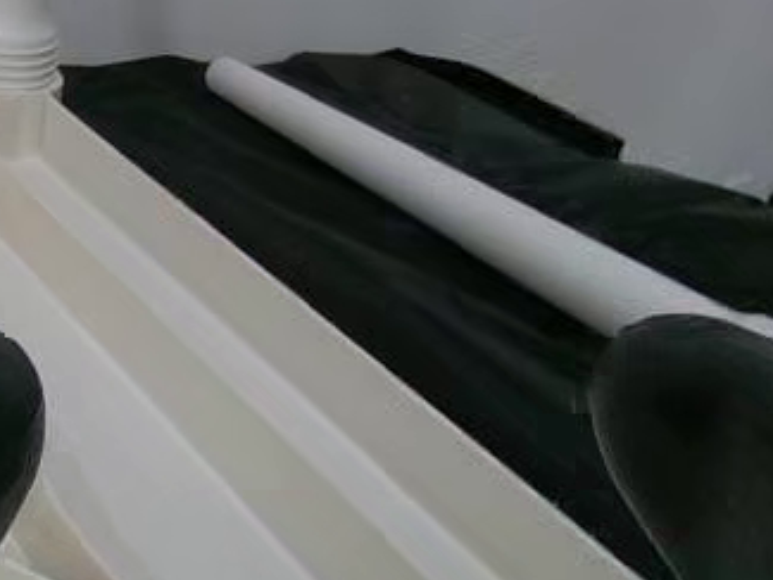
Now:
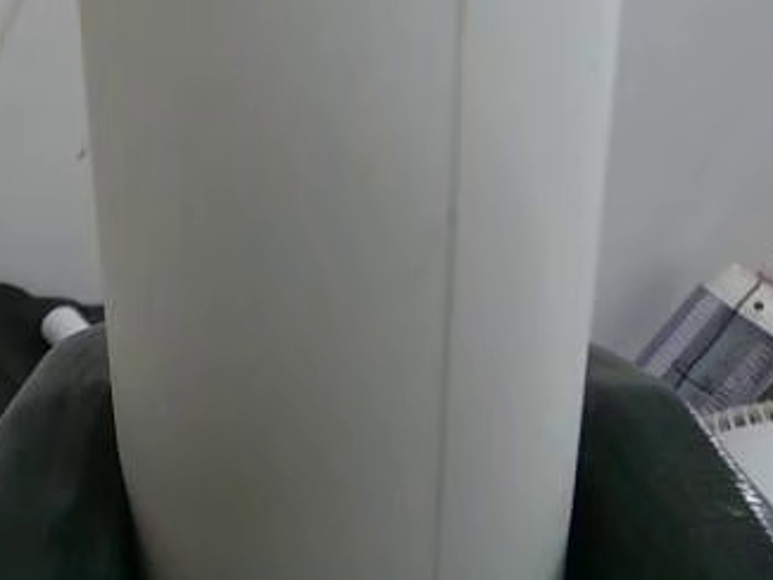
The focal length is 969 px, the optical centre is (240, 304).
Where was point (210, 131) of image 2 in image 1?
out of view
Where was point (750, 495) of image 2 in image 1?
on the gripper
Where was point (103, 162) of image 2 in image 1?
moved
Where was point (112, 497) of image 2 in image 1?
on the gripper
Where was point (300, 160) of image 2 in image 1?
out of view
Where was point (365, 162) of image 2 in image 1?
out of view
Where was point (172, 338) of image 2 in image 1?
out of view
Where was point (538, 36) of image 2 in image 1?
out of view
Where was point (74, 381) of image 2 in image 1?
on the gripper
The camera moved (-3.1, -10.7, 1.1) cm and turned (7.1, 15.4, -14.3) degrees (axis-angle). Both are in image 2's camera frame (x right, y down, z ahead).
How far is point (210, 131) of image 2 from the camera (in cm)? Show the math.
In image 1: out of view, so can't triangulate
Depth by eye ≈ 5.7 cm
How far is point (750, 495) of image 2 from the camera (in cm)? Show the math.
In image 1: it moves with the camera, so can't triangulate
Depth by eye ≈ 6.3 cm
